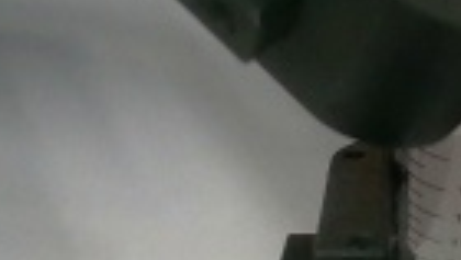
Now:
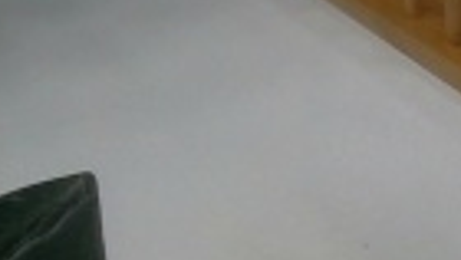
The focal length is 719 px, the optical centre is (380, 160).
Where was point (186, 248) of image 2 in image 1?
[201, 130]
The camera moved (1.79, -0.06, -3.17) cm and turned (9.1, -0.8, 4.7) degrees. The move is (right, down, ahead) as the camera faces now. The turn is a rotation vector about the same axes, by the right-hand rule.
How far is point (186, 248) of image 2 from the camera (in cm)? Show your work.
In image 1: (201, 130)
Lens distortion: small
With the camera's turn undone = (201, 130) rotated by (-9.1, 0.8, -4.7) degrees = (213, 259)
Disparity in x = 213 - 186 = 27 px
Pixels from centre = 213 - 380 = -167 px
Depth = (focal length × move right - pixels from centre × move ahead) / disparity = (719 × 1.79 - (-167) × (-3.17)) / 27 = (1287.01 - 529.39) / 27 = 757.62 / 27 = 28.1 cm
